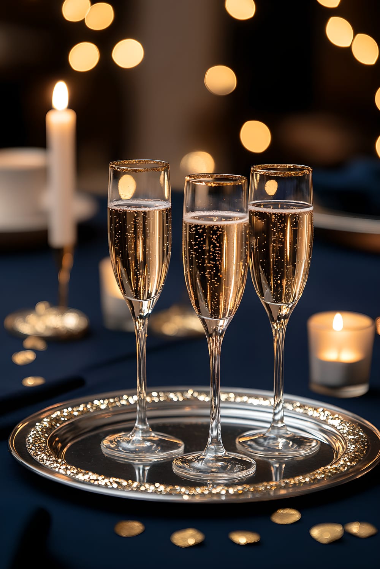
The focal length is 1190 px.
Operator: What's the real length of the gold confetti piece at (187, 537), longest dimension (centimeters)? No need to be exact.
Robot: 2
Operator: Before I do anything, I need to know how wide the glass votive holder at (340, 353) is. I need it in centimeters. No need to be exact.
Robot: 5
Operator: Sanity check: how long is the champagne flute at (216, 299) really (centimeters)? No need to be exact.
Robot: 22
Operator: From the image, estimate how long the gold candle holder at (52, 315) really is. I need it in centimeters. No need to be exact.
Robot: 9
